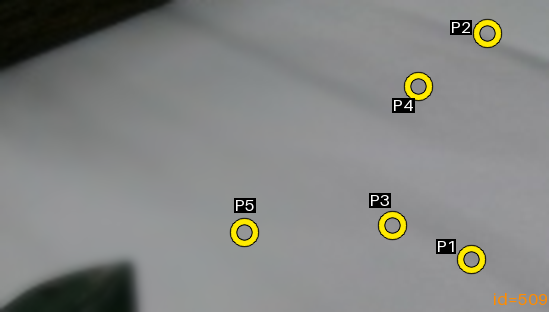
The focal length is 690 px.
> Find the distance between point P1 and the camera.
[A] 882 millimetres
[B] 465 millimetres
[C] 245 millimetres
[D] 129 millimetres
C
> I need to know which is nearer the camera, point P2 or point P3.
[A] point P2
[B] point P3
B
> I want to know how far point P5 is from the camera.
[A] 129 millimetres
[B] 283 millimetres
B
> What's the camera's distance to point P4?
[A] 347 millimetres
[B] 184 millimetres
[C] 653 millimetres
A
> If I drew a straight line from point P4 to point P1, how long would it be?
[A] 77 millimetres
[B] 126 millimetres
B
